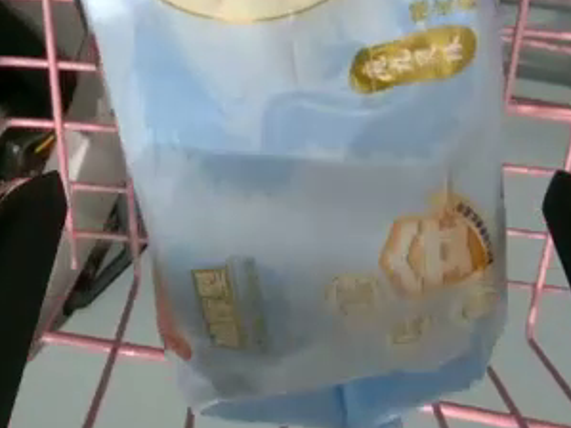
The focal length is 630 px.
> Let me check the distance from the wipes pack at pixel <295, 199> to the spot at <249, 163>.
0.4in
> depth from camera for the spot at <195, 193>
4.4in
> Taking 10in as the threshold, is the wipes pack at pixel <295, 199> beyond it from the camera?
no
